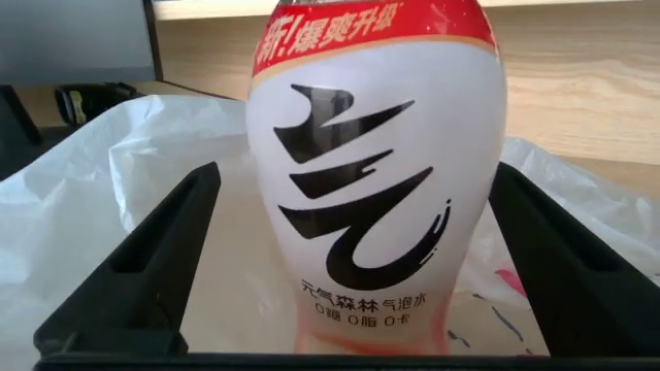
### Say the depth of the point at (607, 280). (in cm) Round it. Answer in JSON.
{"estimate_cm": 7}

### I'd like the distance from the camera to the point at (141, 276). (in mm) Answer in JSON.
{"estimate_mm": 72}

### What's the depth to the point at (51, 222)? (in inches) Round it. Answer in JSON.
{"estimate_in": 4}

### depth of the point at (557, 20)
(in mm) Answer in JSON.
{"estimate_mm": 305}

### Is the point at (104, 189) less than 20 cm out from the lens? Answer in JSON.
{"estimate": true}

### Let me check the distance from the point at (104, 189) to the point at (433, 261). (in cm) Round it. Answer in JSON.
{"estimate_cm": 10}

